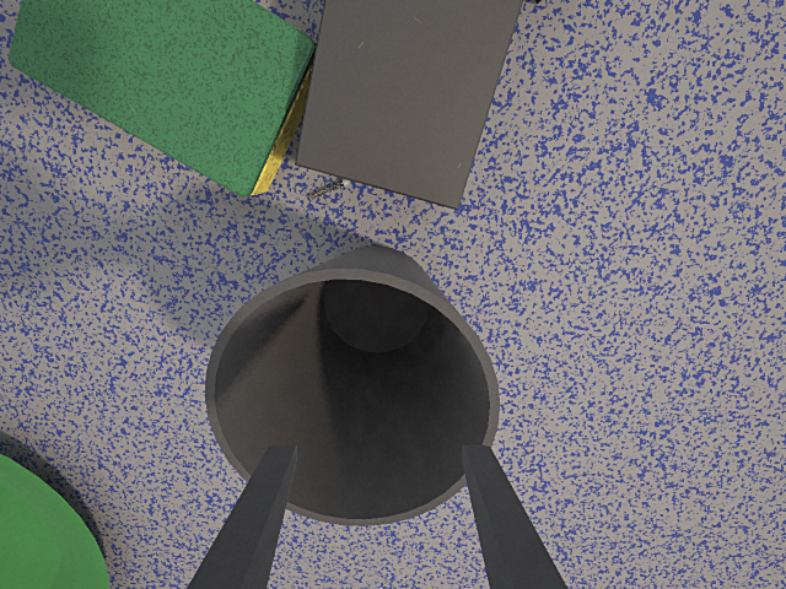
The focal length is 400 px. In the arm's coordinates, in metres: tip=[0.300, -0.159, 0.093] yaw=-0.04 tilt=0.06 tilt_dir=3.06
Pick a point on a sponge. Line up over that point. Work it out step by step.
Sponge: pixel (177, 76)
Spot straight below the gripper: (395, 304)
Offset right in the picture ≈ -0.090 m
Offset up in the picture ≈ 0.104 m
Picture right, in the arm's axes = (cos(yaw), sin(yaw)) = (cos(-0.04), sin(-0.04)) = (0.999, -0.040)
Picture up, in the arm's axes = (-sin(yaw), cos(yaw)) = (0.040, 0.999)
Move = offset right * picture right + offset up * picture up = -0.090 * (0.999, -0.040) + 0.104 * (0.040, 0.999) = (-0.086, 0.107) m
Goal = tip + move = (0.300, -0.159) + (-0.086, 0.107) = (0.214, -0.052) m
Distance to move = sqrt((-0.086)^2 + 0.107^2) = 0.137 m
Lined up to begin with (within 0.02 m)? 0.137 >= 0.02, so no
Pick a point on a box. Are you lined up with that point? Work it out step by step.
Box: pixel (404, 92)
Spot straight below the gripper: (395, 304)
Offset right in the picture ≈ 0.003 m
Offset up in the picture ≈ 0.097 m
Picture right, in the arm's axes = (cos(yaw), sin(yaw)) = (cos(-0.04), sin(-0.04)) = (0.999, -0.040)
Picture up, in the arm's axes = (-sin(yaw), cos(yaw)) = (0.040, 0.999)
Move = offset right * picture right + offset up * picture up = 0.003 * (0.999, -0.040) + 0.097 * (0.040, 0.999) = (0.007, 0.097) m
Goal = tip + move = (0.300, -0.159) + (0.007, 0.097) = (0.307, -0.062) m
Distance to move = sqrt(0.007^2 + 0.097^2) = 0.097 m
Lined up (within 0.02 m)? 0.097 >= 0.02, so no
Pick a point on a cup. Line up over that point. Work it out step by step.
Cup: pixel (355, 388)
Spot straight below the gripper: (395, 304)
Offset right in the picture ≈ -0.018 m
Offset up in the picture ≈ -0.033 m
Picture right, in the arm's axes = (cos(yaw), sin(yaw)) = (cos(-0.04), sin(-0.04)) = (0.999, -0.040)
Picture up, in the arm's axes = (-sin(yaw), cos(yaw)) = (0.040, 0.999)
Move = offset right * picture right + offset up * picture up = -0.018 * (0.999, -0.040) + (-0.033) * (0.040, 0.999) = (-0.019, -0.032) m
Goal = tip + move = (0.300, -0.159) + (-0.019, -0.032) = (0.281, -0.191) m
Distance to move = sqrt((-0.019)^2 + (-0.032)^2) = 0.037 m
Lined up to begin with (within 0.02 m)? 0.037 >= 0.02, so no
